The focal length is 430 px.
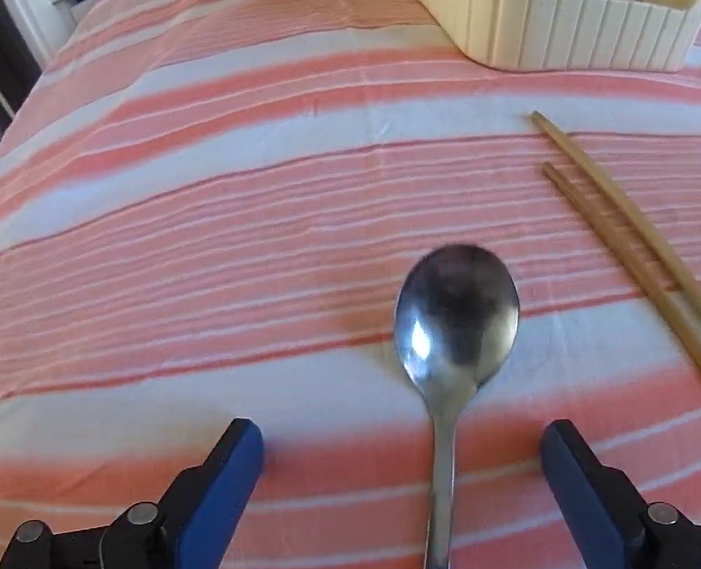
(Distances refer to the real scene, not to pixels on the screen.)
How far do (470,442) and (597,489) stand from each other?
0.043 metres

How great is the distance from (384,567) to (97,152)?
228mm

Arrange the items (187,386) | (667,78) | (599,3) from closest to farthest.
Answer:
1. (187,386)
2. (599,3)
3. (667,78)

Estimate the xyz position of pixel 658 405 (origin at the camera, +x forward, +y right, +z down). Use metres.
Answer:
(0.105, 0.095, 0.037)

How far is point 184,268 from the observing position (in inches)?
5.95

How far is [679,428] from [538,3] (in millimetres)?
183

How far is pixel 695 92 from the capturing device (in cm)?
17.5

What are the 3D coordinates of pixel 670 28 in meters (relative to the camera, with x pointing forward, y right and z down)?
(0.157, 0.169, -0.148)

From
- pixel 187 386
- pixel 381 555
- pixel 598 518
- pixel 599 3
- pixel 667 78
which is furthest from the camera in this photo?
pixel 667 78

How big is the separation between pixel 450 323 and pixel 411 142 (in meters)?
0.087

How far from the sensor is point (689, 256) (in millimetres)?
127

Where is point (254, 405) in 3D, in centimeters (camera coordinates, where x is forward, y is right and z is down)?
(12.3, -2.9, 3.6)

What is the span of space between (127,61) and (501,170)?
26.6cm

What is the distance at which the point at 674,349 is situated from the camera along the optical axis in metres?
0.112

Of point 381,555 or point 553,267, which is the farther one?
point 553,267

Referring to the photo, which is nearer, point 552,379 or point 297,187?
point 552,379

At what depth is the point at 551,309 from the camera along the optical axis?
12.6 centimetres

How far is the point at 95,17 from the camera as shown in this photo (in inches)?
13.75

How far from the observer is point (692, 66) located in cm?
18.9

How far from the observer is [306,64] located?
20.4cm

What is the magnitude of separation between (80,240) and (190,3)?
0.246m

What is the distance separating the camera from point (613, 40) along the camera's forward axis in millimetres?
169

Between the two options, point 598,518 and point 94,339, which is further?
point 94,339
